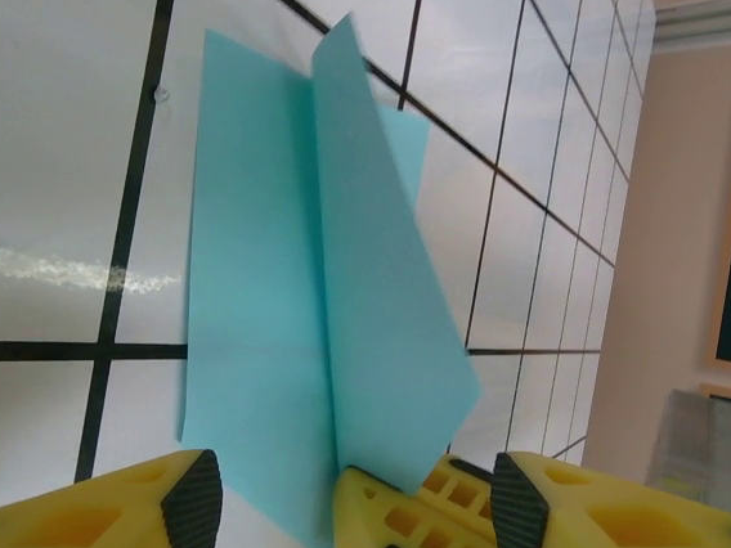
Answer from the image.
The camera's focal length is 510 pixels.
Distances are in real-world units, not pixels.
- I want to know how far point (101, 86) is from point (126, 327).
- 2.1 inches
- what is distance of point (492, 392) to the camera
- 12.5 inches
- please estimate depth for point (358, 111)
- 5.6 inches
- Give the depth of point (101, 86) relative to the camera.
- 4.1 inches
